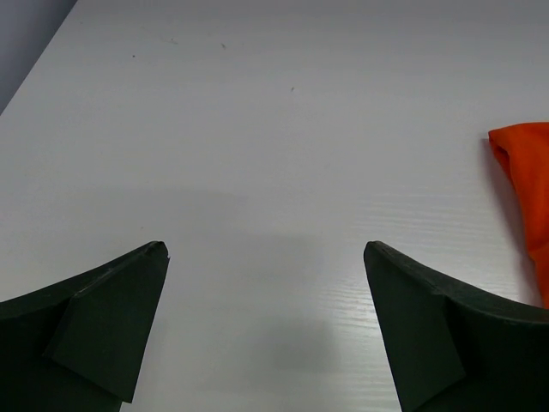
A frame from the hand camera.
Q1. Left of the end effector or right of it, where's the orange cloth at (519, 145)?
A. left
B. right
A1. B

Q2. If the hand keeps moving straight where it points, how far until the fingertips are level with the orange cloth?
A. 5.4 centimetres
B. 10.9 centimetres
C. 2.7 centimetres
D. 1.3 centimetres
A2. B

